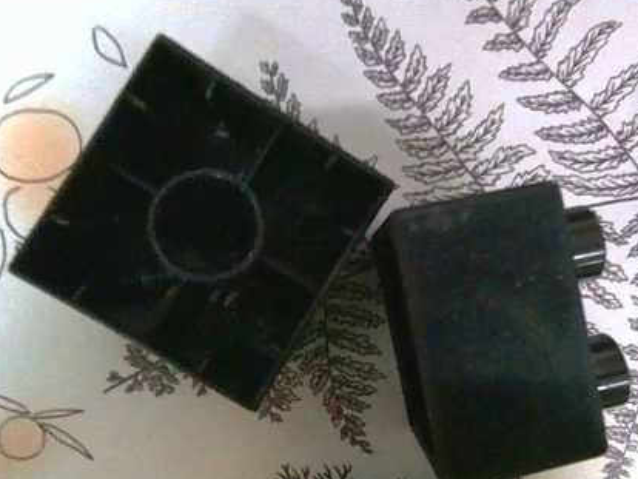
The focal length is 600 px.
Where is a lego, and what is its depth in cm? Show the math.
Position in the image: (202, 225)
Opposite edges: (84, 151), (321, 298)
Size in the image = √((321 - 84)² + (298 - 151)²) = 279 px
Actual size ≈ 3.1 cm
Depth = focal length × actual size / size in the image = 600 × 3.1 / 279 = 6.7 cm
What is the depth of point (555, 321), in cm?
6.5
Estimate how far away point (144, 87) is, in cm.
6.7
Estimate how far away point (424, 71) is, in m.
0.094
